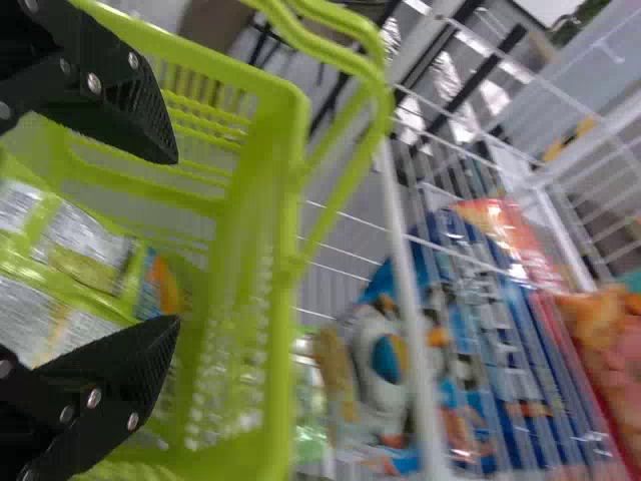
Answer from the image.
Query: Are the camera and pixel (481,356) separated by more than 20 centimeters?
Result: yes
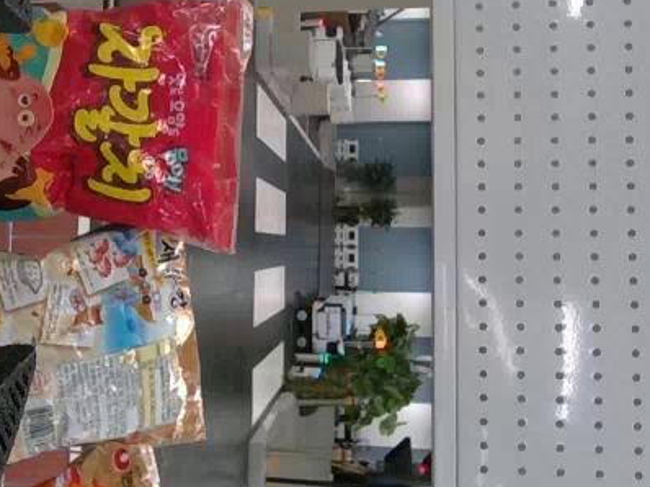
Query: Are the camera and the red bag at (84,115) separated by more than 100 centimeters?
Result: no
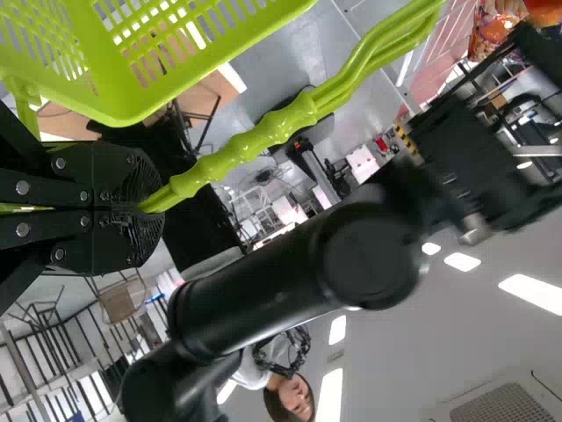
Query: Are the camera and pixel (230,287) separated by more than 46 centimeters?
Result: no
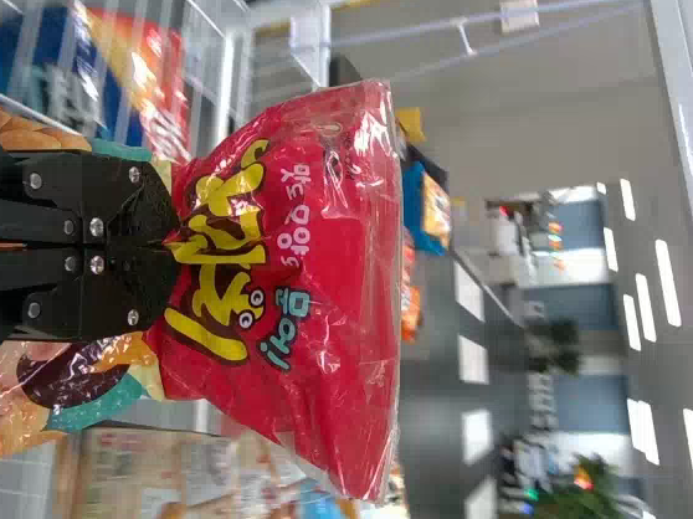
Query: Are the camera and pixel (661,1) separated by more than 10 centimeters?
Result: yes
